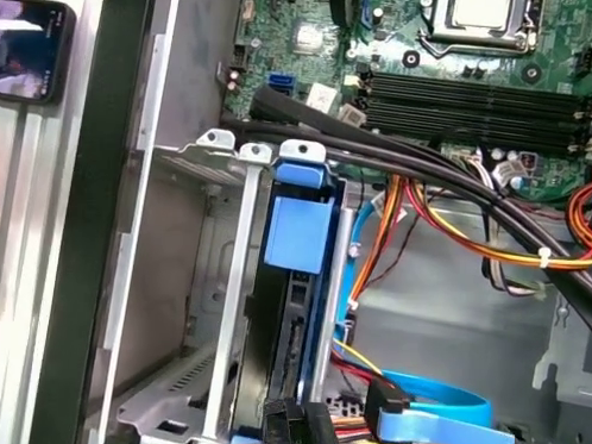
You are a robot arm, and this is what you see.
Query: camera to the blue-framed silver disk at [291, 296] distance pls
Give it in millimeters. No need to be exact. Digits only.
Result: 184
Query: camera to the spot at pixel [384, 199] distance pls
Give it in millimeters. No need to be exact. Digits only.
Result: 261
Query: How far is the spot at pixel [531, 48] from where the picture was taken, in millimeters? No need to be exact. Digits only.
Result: 307
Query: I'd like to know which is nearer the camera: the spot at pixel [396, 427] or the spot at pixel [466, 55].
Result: spot at pixel [396, 427]
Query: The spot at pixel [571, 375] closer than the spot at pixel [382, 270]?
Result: yes
